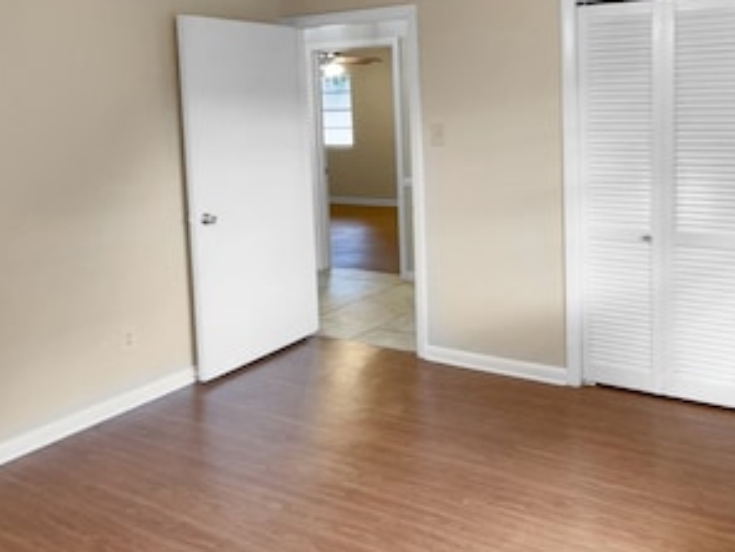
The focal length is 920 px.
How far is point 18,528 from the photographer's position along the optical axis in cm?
348

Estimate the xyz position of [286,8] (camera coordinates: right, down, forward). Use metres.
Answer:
(-0.47, -1.60, 5.70)

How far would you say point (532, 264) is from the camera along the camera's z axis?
4837 millimetres

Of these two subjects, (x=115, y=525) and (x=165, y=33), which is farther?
(x=165, y=33)

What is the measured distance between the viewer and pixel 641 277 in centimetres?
444

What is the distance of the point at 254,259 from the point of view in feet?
17.7

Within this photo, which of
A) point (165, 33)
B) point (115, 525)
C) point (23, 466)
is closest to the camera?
point (115, 525)

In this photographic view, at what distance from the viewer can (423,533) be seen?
3.20 m

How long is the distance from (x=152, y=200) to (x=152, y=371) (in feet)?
2.93

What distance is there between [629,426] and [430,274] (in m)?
1.59

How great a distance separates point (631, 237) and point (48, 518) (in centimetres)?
288

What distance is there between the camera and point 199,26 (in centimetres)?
492

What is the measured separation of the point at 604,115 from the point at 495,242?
92 centimetres

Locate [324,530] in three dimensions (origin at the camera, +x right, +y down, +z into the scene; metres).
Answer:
(-0.15, 0.91, 3.27)

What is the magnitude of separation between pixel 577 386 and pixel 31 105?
2.93 m

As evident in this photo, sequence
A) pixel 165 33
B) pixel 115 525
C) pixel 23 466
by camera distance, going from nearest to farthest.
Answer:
pixel 115 525
pixel 23 466
pixel 165 33

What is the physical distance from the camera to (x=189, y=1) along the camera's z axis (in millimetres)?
5034

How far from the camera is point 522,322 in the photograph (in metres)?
4.93

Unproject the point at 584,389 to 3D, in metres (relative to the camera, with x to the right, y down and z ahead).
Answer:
(1.14, 0.59, 4.69)

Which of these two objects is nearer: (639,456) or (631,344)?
(639,456)

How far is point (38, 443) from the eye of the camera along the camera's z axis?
4296 mm

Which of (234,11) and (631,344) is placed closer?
(631,344)

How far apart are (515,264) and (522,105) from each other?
0.84 meters
